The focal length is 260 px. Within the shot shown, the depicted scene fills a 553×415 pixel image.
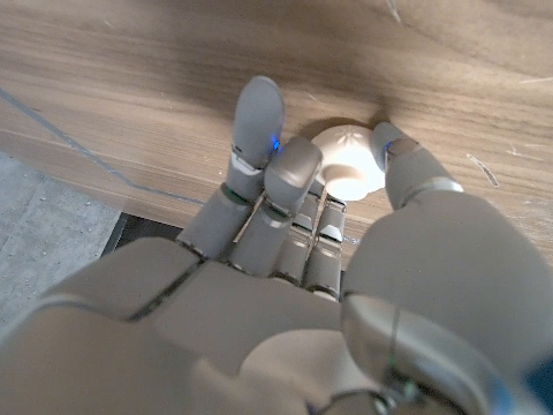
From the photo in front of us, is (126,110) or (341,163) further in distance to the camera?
(126,110)

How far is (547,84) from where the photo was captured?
0.282ft

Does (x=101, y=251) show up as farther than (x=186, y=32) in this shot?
Yes

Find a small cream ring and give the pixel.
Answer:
(348, 161)

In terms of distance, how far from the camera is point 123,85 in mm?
180

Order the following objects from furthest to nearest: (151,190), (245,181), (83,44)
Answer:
(151,190) > (83,44) > (245,181)

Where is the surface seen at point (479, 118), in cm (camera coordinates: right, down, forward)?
(9.2, -3.7, 10.7)

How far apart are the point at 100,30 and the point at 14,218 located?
0.502 m

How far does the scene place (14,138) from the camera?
36.2cm

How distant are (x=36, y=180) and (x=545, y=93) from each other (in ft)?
2.200

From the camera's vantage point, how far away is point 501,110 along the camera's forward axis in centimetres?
10.1

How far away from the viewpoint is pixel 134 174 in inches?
13.50

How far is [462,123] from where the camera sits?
11.3cm

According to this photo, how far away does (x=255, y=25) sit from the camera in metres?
0.111

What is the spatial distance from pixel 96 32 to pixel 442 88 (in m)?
0.173

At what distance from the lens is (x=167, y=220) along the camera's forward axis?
1.894 feet

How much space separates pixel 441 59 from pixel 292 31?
6.0 centimetres

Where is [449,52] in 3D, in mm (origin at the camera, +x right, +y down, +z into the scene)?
(64, -53, 90)
